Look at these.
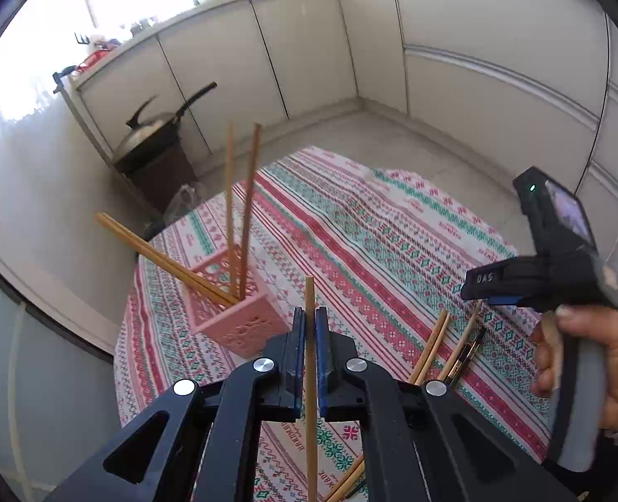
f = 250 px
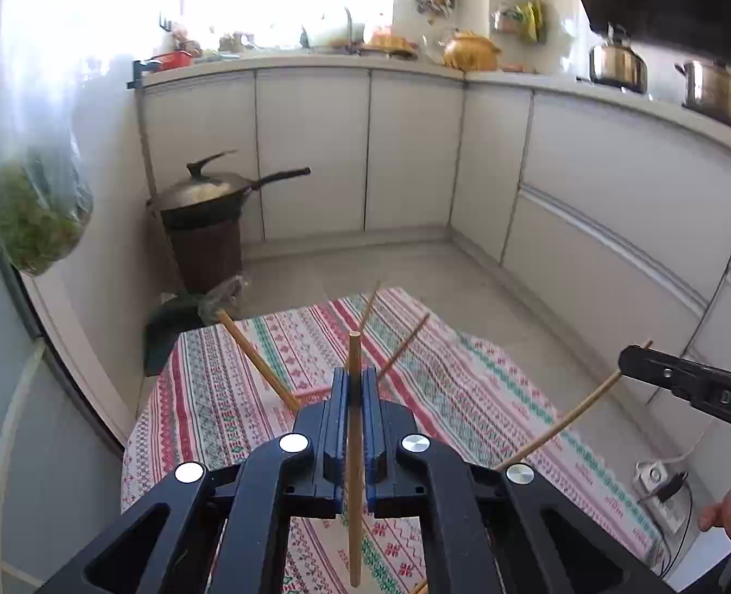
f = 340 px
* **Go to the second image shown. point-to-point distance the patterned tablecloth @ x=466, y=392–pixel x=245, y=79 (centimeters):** 109.2
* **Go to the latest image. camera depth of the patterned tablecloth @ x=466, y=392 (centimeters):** 46.6
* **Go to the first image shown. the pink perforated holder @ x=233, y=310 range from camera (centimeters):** 19.9
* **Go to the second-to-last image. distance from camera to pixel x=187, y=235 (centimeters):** 43.2
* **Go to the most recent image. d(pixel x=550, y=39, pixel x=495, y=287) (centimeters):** 129.9
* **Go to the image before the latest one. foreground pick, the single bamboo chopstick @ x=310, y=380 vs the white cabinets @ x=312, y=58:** single bamboo chopstick
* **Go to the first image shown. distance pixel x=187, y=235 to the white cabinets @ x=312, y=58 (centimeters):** 101.9
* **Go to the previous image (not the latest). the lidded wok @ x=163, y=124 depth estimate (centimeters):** 66.2
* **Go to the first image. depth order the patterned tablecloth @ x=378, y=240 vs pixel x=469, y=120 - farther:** pixel x=469, y=120
